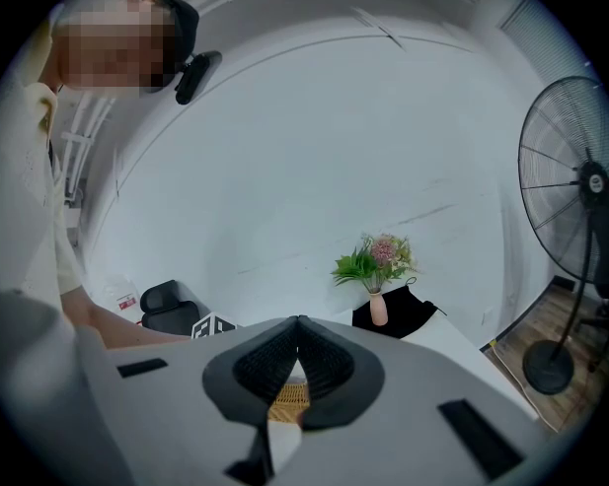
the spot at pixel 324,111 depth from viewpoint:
497 millimeters.
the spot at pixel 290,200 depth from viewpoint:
571 millimeters.
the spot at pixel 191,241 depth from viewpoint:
668 millimeters.
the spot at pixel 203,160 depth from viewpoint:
600 millimeters.
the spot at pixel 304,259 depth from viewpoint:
594 millimeters.
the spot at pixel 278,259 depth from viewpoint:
610 millimeters.
